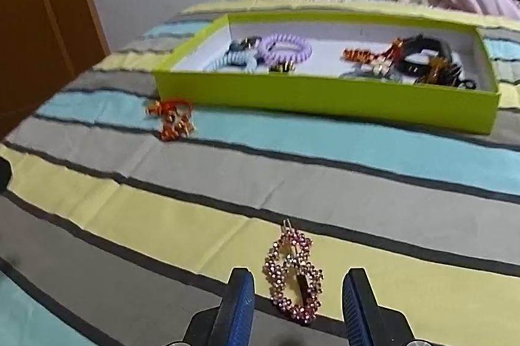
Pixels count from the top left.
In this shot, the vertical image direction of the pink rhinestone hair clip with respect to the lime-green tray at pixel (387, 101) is down.
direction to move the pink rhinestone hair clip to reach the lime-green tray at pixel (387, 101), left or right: right
